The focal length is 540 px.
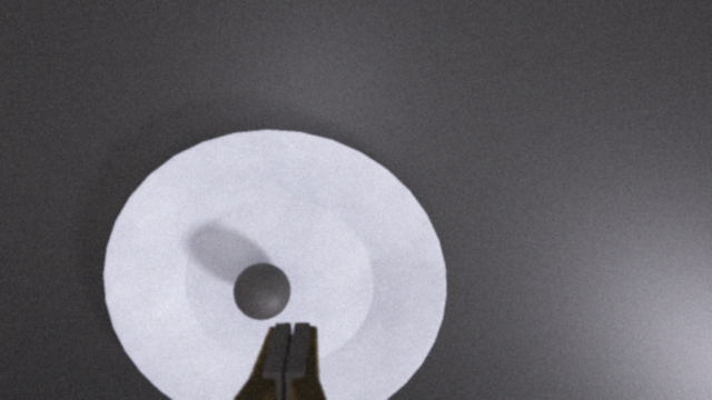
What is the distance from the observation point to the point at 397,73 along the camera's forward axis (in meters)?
0.36

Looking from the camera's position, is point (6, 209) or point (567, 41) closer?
point (567, 41)

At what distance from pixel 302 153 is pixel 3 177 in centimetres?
21.0

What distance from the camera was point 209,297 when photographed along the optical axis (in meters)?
0.41

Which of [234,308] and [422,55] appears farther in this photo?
[234,308]

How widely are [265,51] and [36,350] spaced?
0.30 m

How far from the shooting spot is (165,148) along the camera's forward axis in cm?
37.4

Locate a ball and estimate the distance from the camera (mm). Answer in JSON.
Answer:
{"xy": [261, 291], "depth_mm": 366}

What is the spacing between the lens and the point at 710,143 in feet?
1.27

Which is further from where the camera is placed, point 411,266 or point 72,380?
point 72,380

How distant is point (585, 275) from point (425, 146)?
0.17m

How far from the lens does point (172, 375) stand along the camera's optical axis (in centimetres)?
41.6

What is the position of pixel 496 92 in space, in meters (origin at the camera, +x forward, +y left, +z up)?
(0.369, -0.096, 0.073)

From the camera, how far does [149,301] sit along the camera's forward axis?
1.311ft

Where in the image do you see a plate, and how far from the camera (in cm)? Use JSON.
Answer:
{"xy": [295, 226], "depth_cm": 39.2}

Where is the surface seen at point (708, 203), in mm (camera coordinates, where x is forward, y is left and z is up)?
(402, -261, -3)

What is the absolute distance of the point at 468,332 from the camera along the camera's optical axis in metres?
0.43

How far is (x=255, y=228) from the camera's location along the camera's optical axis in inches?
15.43

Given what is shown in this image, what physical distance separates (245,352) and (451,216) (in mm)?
193
